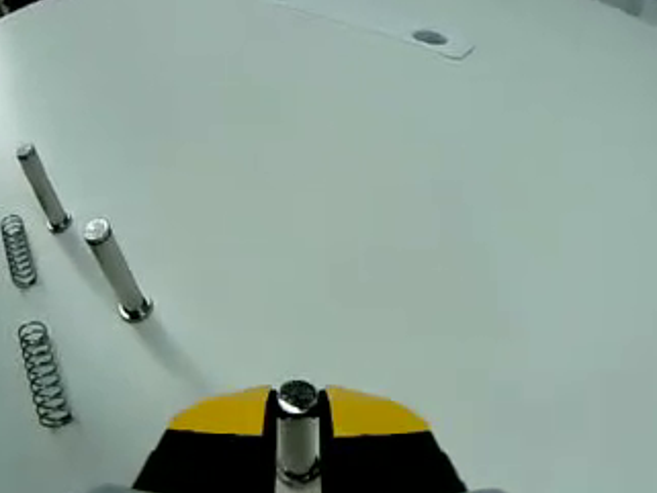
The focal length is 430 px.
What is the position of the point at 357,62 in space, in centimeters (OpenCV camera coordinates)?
(2.8, -16.8, 37.1)

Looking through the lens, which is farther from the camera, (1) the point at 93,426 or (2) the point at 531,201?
(2) the point at 531,201

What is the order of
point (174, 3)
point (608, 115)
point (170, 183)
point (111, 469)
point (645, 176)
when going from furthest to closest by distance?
point (174, 3), point (608, 115), point (645, 176), point (170, 183), point (111, 469)

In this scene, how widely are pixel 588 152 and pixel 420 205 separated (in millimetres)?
167

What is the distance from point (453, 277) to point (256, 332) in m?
0.102

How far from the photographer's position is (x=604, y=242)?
0.766ft

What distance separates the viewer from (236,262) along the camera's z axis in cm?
21.8

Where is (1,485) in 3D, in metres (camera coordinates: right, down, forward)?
(-0.137, 0.112, 0.126)

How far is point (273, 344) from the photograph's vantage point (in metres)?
0.189

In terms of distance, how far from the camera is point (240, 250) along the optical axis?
0.223m

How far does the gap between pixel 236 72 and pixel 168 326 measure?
0.821 feet

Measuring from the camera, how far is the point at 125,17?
1.514 ft

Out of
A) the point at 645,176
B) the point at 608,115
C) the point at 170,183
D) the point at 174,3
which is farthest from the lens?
the point at 174,3

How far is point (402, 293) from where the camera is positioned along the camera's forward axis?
8.22 inches

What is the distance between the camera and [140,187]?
0.822ft

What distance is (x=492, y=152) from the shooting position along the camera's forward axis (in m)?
0.288

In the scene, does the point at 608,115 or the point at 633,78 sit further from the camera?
the point at 633,78

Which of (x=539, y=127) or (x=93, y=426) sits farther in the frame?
(x=539, y=127)

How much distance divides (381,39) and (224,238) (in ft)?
0.983

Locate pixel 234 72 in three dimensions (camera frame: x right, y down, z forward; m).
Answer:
(-0.082, -0.152, 0.352)

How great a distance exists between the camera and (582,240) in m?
0.234

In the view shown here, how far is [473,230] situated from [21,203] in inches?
11.34

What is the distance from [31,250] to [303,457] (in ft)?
0.640
